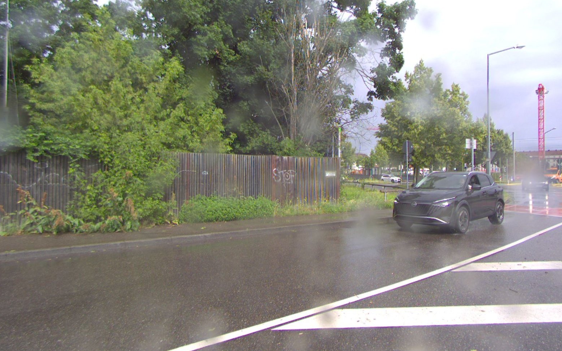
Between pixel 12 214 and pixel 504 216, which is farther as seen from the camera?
pixel 504 216

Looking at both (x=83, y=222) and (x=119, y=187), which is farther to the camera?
(x=119, y=187)

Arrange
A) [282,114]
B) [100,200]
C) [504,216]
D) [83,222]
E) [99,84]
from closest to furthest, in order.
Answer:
[83,222], [100,200], [504,216], [99,84], [282,114]

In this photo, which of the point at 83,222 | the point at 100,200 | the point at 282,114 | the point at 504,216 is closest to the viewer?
the point at 83,222

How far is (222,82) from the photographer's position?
1668 cm

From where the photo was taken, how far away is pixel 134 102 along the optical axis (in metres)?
12.4

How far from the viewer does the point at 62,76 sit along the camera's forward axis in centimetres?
1090

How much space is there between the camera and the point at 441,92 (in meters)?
38.2

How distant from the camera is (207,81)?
604 inches

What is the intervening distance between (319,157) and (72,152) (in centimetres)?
853

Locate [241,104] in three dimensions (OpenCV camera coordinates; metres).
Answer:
(-1.67, -2.87, 14.86)

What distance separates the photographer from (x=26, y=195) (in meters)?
8.61

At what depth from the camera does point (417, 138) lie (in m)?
31.6

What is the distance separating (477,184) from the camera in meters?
10.7

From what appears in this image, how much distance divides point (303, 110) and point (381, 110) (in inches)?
1056

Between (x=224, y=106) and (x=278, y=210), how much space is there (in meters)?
6.43

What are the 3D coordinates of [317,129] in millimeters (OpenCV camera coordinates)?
(1567, -1852, 15034)

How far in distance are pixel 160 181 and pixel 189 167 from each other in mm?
1083

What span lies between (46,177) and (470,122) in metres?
30.0

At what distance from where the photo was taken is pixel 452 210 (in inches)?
380

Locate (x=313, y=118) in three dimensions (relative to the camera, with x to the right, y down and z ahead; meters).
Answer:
(1.31, -2.20, 14.14)

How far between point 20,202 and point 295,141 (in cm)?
921

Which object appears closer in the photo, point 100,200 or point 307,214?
point 100,200
